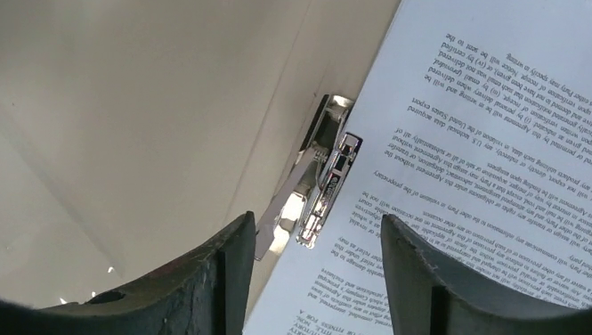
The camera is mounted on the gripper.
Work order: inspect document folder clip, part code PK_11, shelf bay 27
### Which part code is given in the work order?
PK_11

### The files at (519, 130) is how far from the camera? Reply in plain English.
Roughly 196 mm from the viewpoint.

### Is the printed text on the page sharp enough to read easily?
No, it is too blurry

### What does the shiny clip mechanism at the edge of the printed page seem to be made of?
Shiny metal

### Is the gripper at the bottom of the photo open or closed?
The gripper is open.

